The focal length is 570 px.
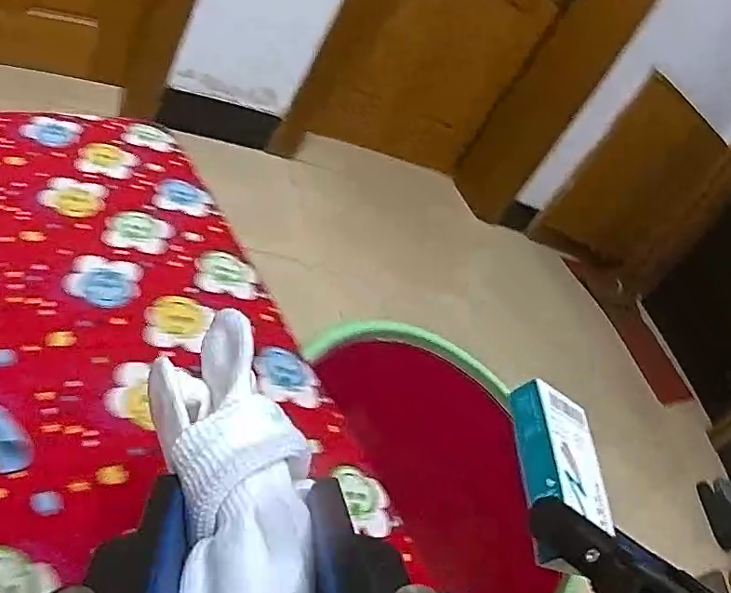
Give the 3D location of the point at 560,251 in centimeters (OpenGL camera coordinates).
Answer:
(86.1, 20.6, -241.5)

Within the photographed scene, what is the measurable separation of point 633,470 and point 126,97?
181.8cm

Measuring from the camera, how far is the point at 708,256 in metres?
2.325

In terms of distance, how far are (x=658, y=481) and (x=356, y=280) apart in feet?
3.801

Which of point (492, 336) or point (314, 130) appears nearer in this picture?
point (492, 336)

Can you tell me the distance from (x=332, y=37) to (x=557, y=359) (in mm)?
1155

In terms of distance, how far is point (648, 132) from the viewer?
2.010 metres

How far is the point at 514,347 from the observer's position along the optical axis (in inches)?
64.15

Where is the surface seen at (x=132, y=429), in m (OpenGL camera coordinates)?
(-0.096, -0.055, -0.219)

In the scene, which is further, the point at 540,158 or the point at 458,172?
the point at 458,172

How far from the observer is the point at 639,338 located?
2.260m

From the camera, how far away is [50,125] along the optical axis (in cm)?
34.1

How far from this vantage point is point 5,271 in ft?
0.787

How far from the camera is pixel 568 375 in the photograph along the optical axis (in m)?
1.695

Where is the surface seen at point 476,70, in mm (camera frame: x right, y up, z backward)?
(429, 821, -1956)

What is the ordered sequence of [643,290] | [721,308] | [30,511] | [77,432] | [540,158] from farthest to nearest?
[643,290] > [721,308] > [540,158] > [77,432] > [30,511]

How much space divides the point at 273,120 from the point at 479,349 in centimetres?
86.3

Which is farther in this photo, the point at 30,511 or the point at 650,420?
the point at 650,420

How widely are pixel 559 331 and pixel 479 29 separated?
1.063m

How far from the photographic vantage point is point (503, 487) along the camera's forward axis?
437 mm

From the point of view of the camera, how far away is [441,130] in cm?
210.8

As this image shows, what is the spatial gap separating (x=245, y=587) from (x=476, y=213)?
217.7 centimetres

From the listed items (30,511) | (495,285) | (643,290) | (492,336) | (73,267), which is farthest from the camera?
(643,290)
